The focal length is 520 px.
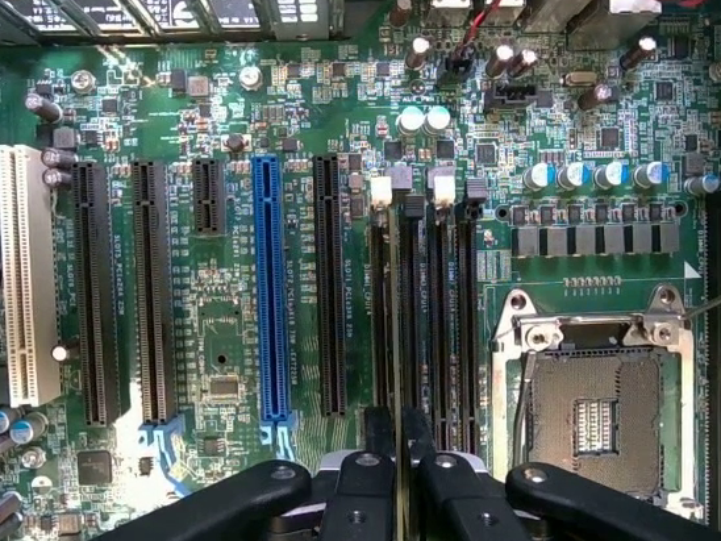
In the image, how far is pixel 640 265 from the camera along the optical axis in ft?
0.630

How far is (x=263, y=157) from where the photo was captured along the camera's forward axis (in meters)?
0.177

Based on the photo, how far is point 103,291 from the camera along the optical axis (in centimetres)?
17.7

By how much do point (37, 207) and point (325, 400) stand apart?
118mm

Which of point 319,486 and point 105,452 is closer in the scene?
point 319,486

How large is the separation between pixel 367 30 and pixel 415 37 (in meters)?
0.017

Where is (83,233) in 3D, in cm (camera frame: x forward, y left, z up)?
(17.5, 9.5, 1.3)

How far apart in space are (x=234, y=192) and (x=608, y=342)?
14.7 centimetres

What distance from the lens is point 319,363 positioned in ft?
0.613

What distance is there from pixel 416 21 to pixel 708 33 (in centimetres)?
10.9

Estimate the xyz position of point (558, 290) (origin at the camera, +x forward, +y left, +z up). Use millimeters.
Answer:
(191, -73, -7)

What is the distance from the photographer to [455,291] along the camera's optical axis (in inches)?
7.39

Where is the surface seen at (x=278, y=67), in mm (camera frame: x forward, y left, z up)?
(186, 29, 72)

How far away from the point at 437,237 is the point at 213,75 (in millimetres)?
98

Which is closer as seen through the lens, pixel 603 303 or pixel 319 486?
pixel 319 486

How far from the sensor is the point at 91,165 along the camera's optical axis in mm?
175

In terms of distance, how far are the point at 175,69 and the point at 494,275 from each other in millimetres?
136

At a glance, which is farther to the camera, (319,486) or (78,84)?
(78,84)

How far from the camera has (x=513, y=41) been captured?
0.619ft

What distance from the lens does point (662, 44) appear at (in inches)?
7.57

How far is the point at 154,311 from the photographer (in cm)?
17.8
